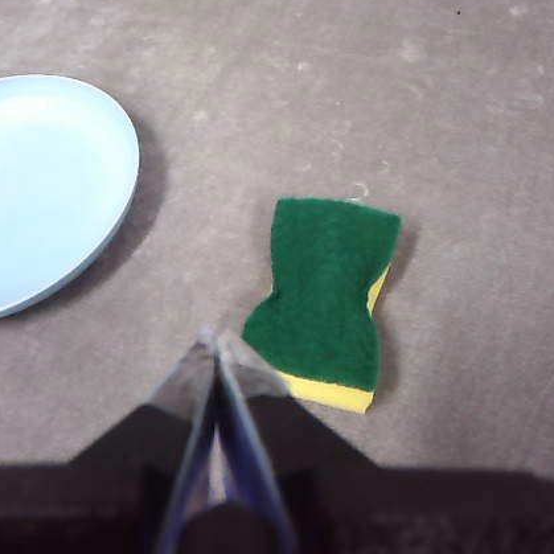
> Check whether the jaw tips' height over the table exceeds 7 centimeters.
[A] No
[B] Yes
B
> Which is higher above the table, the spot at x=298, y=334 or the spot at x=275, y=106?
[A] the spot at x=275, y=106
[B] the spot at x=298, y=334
B
